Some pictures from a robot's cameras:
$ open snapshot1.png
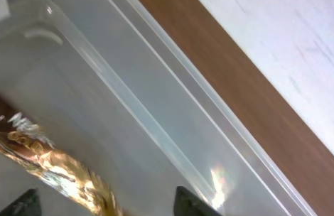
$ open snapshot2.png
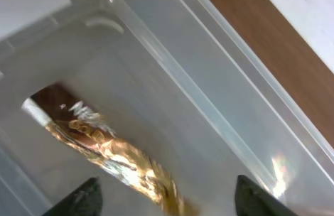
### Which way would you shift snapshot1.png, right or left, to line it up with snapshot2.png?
right

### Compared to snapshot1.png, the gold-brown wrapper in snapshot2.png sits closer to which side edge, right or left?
right

